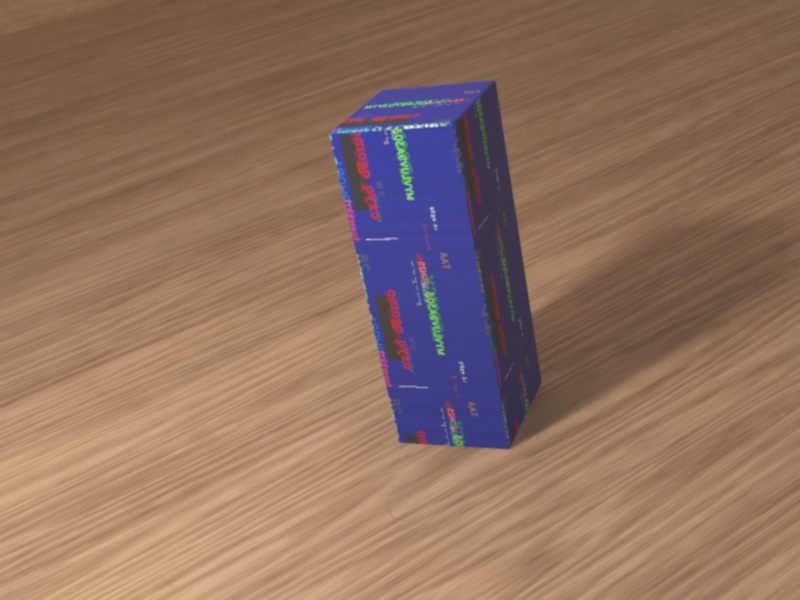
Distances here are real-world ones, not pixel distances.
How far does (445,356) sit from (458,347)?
0.034ft

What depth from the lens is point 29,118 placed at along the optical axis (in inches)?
64.54

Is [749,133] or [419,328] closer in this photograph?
[419,328]

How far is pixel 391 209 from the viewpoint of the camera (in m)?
0.56

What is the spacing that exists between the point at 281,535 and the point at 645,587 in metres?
0.20

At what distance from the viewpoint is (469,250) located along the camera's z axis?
550mm

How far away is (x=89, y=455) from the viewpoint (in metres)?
0.69

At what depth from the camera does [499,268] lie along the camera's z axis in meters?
0.58

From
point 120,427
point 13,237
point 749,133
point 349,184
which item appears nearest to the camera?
point 349,184

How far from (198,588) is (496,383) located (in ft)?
0.62

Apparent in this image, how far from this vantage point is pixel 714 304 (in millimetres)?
708

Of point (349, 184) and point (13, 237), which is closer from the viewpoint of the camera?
point (349, 184)

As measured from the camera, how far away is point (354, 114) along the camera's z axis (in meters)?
0.57

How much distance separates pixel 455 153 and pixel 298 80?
3.417 ft

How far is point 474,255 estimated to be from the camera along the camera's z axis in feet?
1.81

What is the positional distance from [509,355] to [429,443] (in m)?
0.07

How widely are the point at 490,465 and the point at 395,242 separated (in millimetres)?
136

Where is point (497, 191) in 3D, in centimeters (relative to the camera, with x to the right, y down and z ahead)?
(5.3, -5.9, 58.2)

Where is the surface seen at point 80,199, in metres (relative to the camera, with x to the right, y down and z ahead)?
(-0.359, -0.113, 1.201)

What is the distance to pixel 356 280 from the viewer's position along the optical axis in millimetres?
854

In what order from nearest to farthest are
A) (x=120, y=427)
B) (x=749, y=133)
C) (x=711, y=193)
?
1. (x=120, y=427)
2. (x=711, y=193)
3. (x=749, y=133)

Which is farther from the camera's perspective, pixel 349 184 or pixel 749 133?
pixel 749 133

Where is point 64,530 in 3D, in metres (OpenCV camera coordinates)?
(-0.193, 0.133, 0.614)
